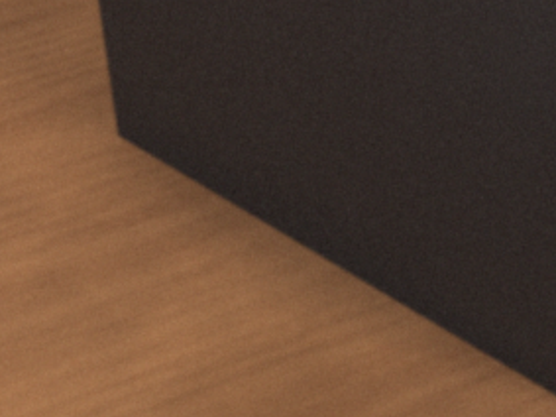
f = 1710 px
**Question:** Estimate the true distance between the spot at pixel (264, 168) and the spot at pixel (388, 242). Answer in centimetres. No need to be exact. Leave out the unit.
**Answer:** 5

**Question:** What depth would a depth sensor at the camera report for the spot at pixel (264, 168)? Answer in centimetres. No need to be exact. Leave out the unit.
**Answer:** 56

**Question:** What is the depth value of the spot at pixel (140, 20)? Answer in centimetres. No need to be exact. Leave out the unit.
**Answer:** 55

**Question:** Which has more distance from the camera: the spot at pixel (454, 99) or the spot at pixel (71, 8)?
**Answer:** spot at pixel (71, 8)

